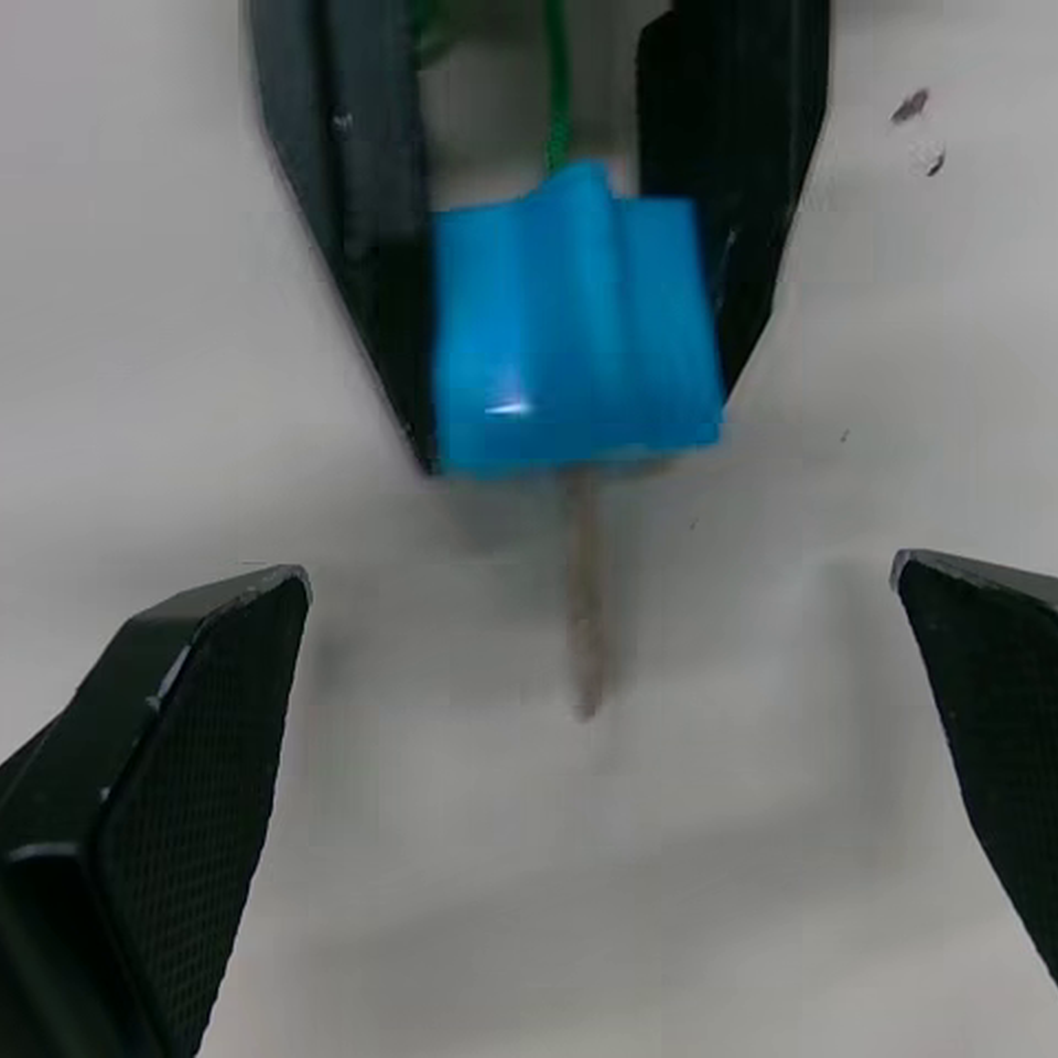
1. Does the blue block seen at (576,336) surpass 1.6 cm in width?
Yes
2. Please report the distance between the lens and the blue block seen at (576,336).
About 8.7 cm from the camera.
